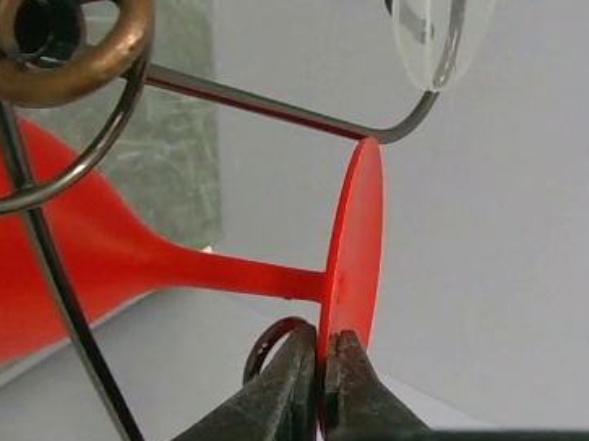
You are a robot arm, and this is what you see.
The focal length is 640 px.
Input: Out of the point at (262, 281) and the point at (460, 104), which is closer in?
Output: It's the point at (262, 281).
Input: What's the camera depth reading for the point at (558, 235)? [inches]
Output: About 17.1 inches from the camera.
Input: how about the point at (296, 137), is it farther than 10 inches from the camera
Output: yes
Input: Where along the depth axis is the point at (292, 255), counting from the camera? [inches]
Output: The camera is 24.3 inches from the point at (292, 255).
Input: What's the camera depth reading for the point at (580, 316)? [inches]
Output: Close to 17.5 inches.
